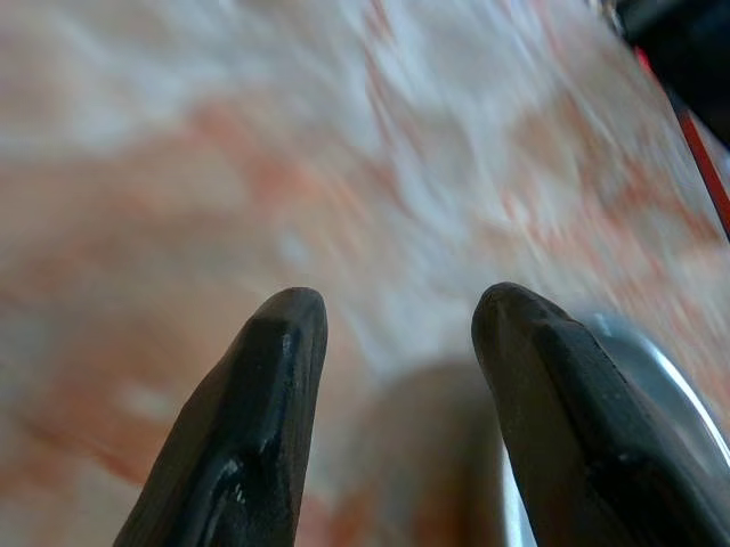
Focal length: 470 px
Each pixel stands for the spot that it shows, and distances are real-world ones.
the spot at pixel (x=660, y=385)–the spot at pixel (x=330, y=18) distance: 29 centimeters
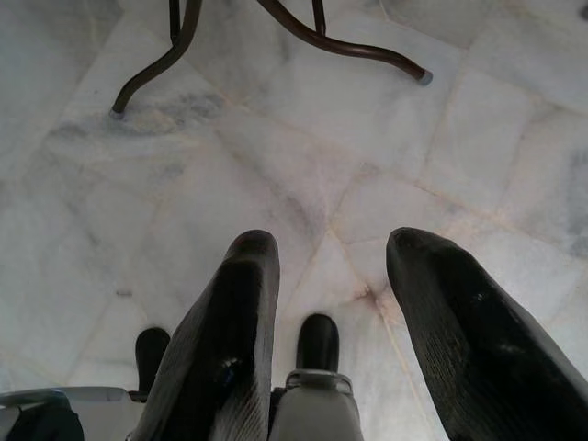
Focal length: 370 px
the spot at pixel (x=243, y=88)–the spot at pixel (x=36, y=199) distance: 49 centimeters
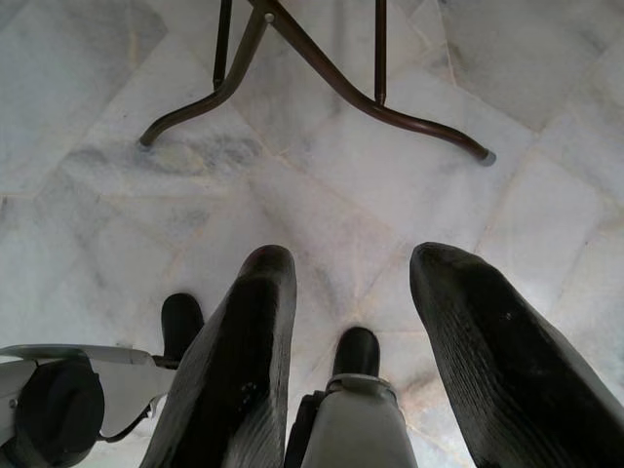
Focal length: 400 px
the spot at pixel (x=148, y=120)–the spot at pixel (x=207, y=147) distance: 14 centimeters
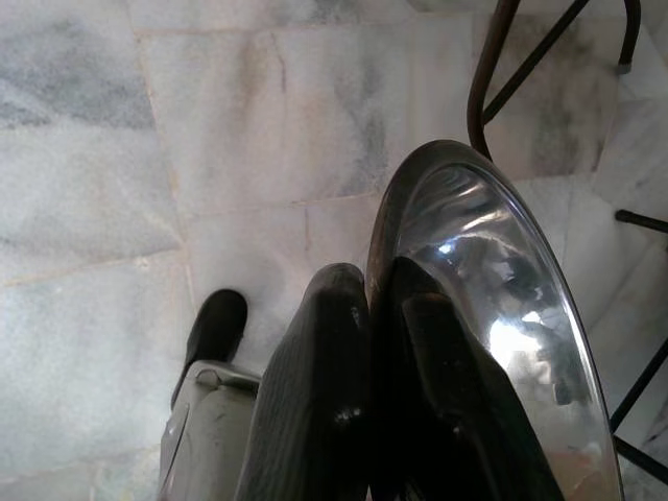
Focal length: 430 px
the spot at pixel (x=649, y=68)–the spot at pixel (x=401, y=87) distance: 59 centimeters
